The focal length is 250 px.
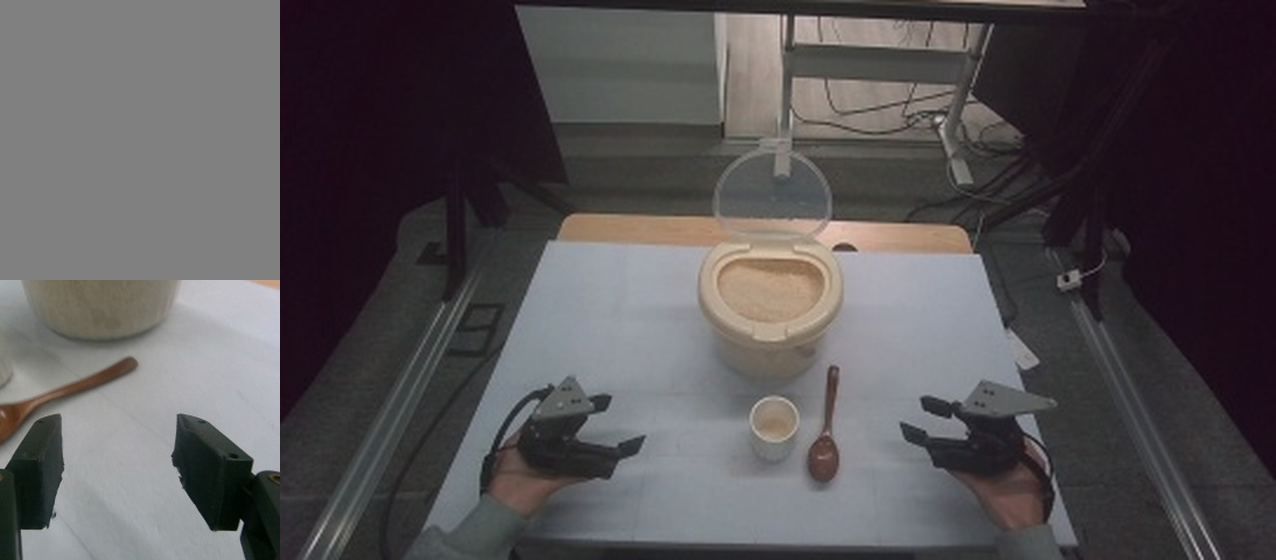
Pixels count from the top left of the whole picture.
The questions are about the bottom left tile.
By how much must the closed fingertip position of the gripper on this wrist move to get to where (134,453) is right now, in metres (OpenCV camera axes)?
(0.006, 0.016, 0.075)

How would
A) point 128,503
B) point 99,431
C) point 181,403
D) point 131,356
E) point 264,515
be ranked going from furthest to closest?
1. point 131,356
2. point 181,403
3. point 99,431
4. point 128,503
5. point 264,515

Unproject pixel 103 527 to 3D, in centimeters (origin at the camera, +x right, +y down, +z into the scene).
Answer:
(-2.2, 6.6, 15.2)

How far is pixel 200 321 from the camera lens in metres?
0.307

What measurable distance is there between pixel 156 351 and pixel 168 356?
0.043 feet

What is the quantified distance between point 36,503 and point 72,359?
202 millimetres

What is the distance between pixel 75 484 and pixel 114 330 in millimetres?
155

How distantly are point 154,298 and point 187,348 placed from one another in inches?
2.42

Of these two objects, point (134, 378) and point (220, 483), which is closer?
point (220, 483)

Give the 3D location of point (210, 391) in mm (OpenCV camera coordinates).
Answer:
(60, -25, 234)

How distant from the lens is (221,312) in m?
0.323

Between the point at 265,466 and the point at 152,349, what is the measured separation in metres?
0.149

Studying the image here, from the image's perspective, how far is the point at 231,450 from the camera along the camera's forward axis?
7.9cm

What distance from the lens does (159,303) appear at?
0.252 meters

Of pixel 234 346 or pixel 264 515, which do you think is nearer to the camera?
pixel 264 515

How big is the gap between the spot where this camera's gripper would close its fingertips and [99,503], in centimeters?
6.8

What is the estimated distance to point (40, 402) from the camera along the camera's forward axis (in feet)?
0.670

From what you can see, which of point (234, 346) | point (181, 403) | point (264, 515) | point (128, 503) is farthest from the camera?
point (234, 346)

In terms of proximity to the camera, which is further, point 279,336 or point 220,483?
point 279,336

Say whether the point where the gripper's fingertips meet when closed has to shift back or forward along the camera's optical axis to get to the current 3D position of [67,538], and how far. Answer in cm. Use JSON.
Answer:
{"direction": "forward", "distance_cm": 3.3}

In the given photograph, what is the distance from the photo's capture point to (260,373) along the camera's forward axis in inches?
10.00

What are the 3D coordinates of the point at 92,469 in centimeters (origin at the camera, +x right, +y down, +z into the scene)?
(-3.3, 3.5, 17.5)

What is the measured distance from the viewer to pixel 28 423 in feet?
0.640

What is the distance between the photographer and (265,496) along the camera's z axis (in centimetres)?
6.8

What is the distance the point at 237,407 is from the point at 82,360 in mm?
147

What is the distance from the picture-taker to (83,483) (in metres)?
0.168

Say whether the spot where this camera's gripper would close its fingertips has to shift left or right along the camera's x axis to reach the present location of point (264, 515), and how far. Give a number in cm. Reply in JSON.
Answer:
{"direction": "right", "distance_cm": 4.0}
